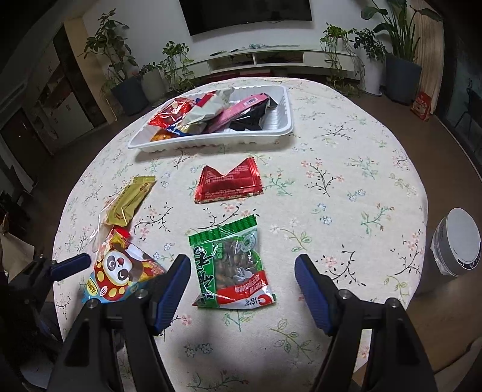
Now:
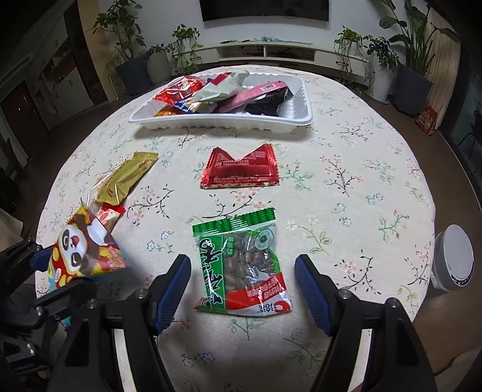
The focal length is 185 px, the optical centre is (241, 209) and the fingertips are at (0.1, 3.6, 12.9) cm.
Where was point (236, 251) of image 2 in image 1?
[225, 255]
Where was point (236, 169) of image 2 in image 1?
[223, 184]
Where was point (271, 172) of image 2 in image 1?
[254, 183]
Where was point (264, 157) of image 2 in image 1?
[247, 170]
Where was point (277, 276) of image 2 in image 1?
[259, 273]
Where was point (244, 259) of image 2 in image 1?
[232, 261]
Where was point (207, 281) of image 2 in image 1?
[201, 281]
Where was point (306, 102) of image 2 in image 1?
[287, 111]
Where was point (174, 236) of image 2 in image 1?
[175, 247]
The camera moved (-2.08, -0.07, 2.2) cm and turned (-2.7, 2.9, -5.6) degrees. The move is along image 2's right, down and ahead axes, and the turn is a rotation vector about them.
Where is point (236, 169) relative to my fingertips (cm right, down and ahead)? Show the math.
Match in image 1: (223, 184)
Lens distortion: small
With the camera's turn undone = (223, 184) rotated by (2.7, -2.9, 5.6) degrees = (216, 173)
Shift in x = 216 - 236 = -20 px
Pixels from centre = 216 - 241 = -25 px
Depth = (focal length × move right - pixels from centre × move ahead) / shift = (185 × (-2.08) - (-25) × 2.2) / (-20) = (-384.8 - (-55)) / (-20) = -329.8 / (-20) = 16.5 cm
Right of the camera = (x - centre x) × depth / focal length = (236 - 241) × 16.5 / 185 = -0.4 cm
Down from the camera = (y - centre y) × depth / focal length = (169 - 209) × 16.5 / 185 = -3.6 cm
Offset = (right, down, depth) - fingertips = (-0.4, -3.6, 16.5) - (0.1, 3.6, 12.9) = (-0.5, -7.2, 3.6) cm
Is that point where the fingertips would close? no
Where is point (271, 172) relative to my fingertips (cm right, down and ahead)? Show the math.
Match in image 1: (254, 183)
Lens distortion: small
With the camera's turn undone = (254, 183) rotated by (2.7, -2.9, 5.6) degrees = (248, 175)
Shift in x = 248 - 271 = -23 px
Pixels from centre = 248 - 241 = 7 px
Depth = (focal length × move right - pixels from centre × move ahead) / shift = (185 × (-2.08) - 7 × 2.2) / (-23) = (-384.8 - 15.4) / (-23) = -400.2 / (-23) = 17.4 cm
Right of the camera = (x - centre x) × depth / focal length = (271 - 241) × 17.4 / 185 = 2.8 cm
Down from the camera = (y - centre y) × depth / focal length = (172 - 209) × 17.4 / 185 = -3.5 cm
Offset = (right, down, depth) - fingertips = (2.8, -3.5, 17.4) - (0.1, 3.6, 12.9) = (2.7, -7.1, 4.5) cm
Is that point where the fingertips would close? no
